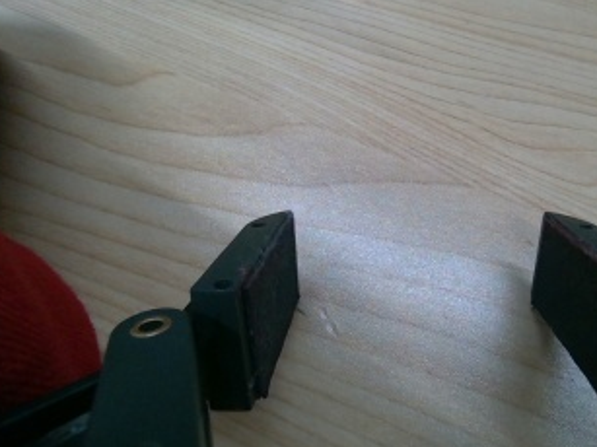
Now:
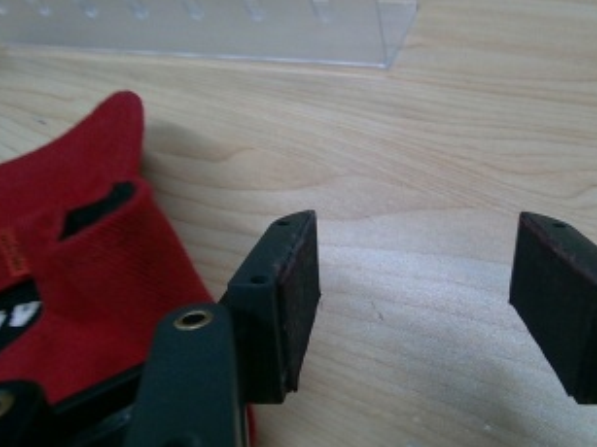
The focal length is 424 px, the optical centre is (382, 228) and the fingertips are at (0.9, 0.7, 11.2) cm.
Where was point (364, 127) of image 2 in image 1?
[329, 62]
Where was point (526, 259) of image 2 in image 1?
[551, 260]
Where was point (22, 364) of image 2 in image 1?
out of view
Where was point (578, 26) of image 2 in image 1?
out of view
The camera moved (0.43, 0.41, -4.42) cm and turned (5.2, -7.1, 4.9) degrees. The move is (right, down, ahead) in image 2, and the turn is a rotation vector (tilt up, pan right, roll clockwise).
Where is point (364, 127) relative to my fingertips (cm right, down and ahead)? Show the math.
In image 1: (329, 62)
Lens distortion: small
Corrected for the turn = (329, 62) rotated by (-5.2, 7.1, -4.9) degrees = (371, 109)
Shift in y = 109 − 127 = -18 px
Pixels from centre = 109 − 228 = -119 px
Depth = (focal length × move down − pixels from centre × move ahead) ÷ shift = (424 × 0.41 − (-119) × (-4.42)) ÷ (-18) = (173.84 − 525.98) ÷ (-18) = -352.14 ÷ (-18) = 19.6 cm
Right of the camera = (x − centre x) × depth ÷ focal length = (364 − 382) × 19.6 ÷ 424 = -0.8 cm
Down from the camera = (y − centre y) × depth ÷ focal length = (127 − 228) × 19.6 ÷ 424 = -4.7 cm
Offset = (right, down, depth) − fingertips = (-0.8, -4.7, 19.6) − (0.9, 0.7, 11.2) = (-1.7, -5.4, 8.4) cm
Between the fingers? no
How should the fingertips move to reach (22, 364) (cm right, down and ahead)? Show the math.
In image 1: out of view, so can't triangulate
Estimated depth ≈ 13.1 cm
Right of the camera = (x − centre x) × depth ÷ focal length = (22 − 382) × 13.1 ÷ 424 = -11.1 cm
Down from the camera = (y − centre y) × depth ÷ focal length = (364 − 228) × 13.1 ÷ 424 = 4.2 cm
Offset = (right, down, depth) − fingertips = (-11.1, 4.2, 13.1) − (0.9, 0.7, 11.2) = (-12.0, 3.5, 1.9) cm
Between the fingers? no
